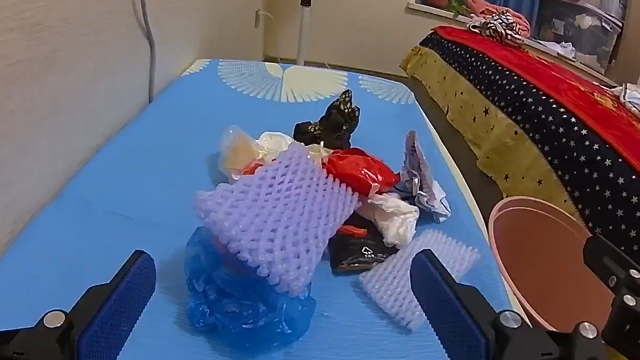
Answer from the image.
- How far is it from the black wrapper near [360, 257] over to the crumpled blue plastic bag near [243, 301] in mm?
- approximately 116 mm
- Calculate the distance from the blue mat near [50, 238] to the red wrapper near [360, 168]. Use mm.
- approximately 299 mm
- Need the red wrapper near [360, 168]'s length. Use mm.
- approximately 65 mm
